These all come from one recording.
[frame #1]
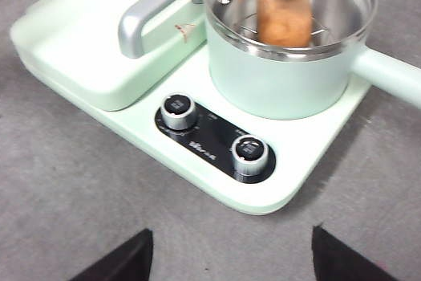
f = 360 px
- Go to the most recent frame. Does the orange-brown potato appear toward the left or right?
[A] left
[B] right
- B
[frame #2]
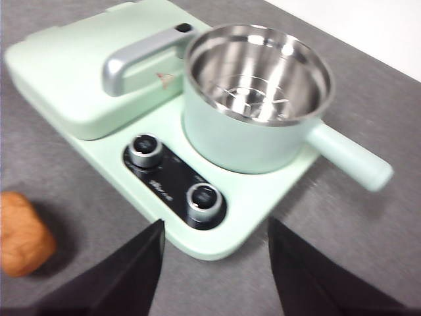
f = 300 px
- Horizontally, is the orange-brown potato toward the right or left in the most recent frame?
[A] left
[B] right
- A
